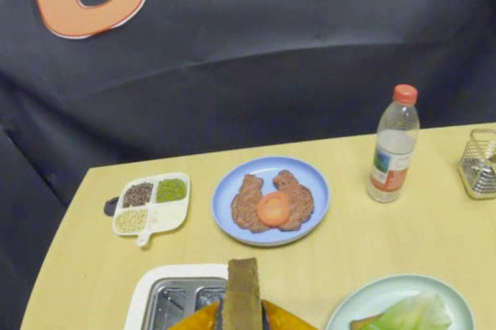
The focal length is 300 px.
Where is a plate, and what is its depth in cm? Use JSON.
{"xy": [264, 167], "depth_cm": 59.4}
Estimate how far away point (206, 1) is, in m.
0.544
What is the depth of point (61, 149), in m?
0.741
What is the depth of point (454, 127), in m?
0.605
